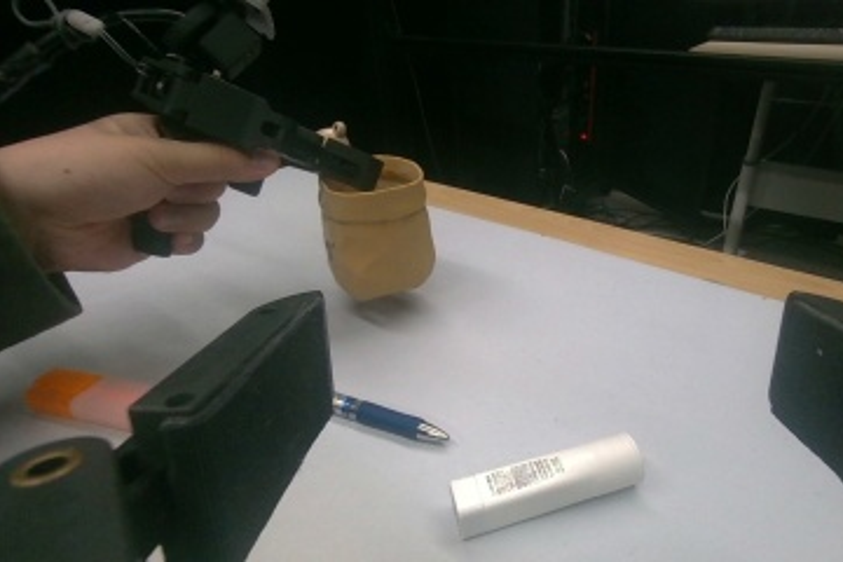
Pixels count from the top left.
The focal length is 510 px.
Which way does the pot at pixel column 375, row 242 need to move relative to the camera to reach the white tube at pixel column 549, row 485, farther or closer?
Closer
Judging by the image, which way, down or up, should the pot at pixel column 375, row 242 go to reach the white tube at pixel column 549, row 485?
Down
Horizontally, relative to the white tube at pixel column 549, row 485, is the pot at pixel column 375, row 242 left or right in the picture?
Left
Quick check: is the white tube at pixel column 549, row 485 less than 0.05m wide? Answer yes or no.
Yes
